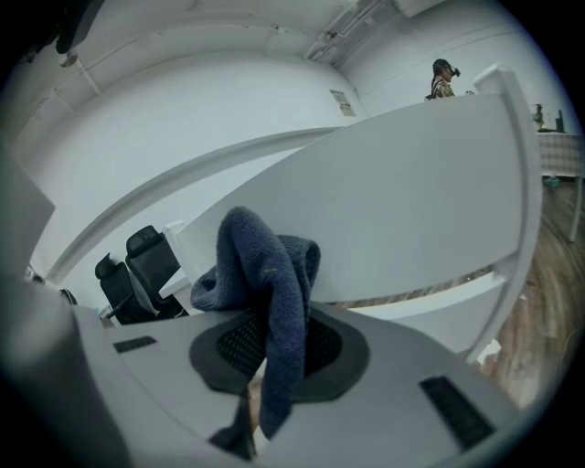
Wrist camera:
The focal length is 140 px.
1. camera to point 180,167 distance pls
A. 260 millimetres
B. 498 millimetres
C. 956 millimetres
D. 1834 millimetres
C
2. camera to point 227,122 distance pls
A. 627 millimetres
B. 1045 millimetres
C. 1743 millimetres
B
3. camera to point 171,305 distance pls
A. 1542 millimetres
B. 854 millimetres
B
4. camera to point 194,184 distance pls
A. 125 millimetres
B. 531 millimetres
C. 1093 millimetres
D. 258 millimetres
C
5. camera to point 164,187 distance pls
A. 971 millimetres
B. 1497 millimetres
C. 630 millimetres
A
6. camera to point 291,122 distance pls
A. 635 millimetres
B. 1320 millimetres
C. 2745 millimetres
B
